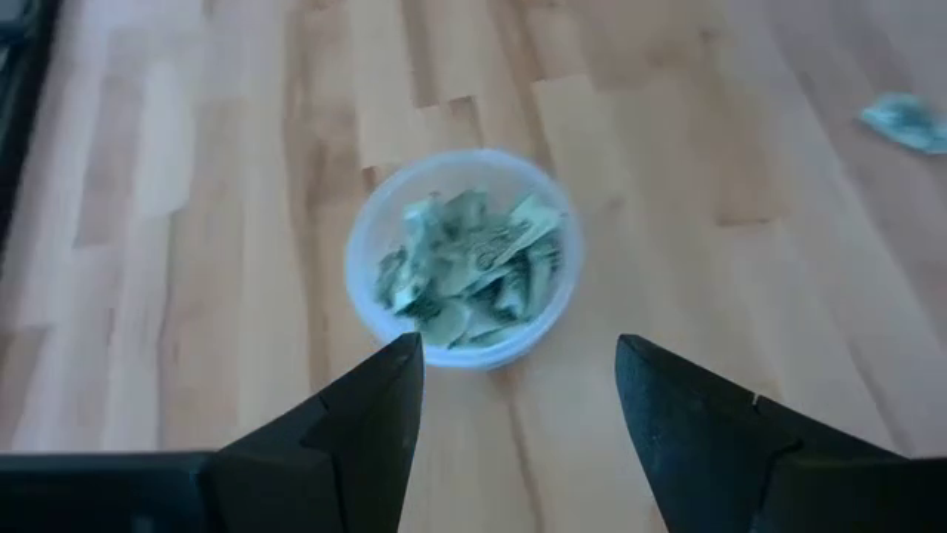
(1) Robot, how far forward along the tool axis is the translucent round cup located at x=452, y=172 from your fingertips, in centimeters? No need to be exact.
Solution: about 14 cm
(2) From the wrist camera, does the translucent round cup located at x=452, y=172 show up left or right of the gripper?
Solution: left
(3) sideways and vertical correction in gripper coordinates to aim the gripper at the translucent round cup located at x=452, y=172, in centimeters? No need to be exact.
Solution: left 2 cm, up 2 cm
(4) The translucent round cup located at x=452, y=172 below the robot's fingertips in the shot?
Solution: no
